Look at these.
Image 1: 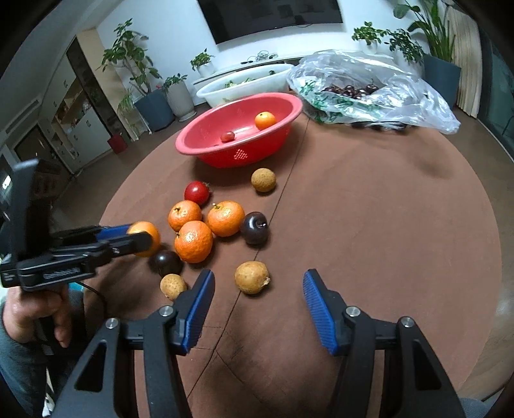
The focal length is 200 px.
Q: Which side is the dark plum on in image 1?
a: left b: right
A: a
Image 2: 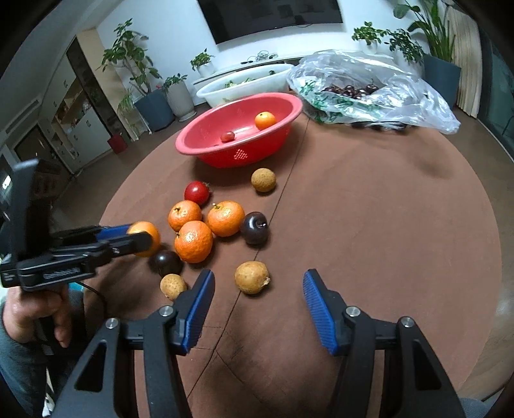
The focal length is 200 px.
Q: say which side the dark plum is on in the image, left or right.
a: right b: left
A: b
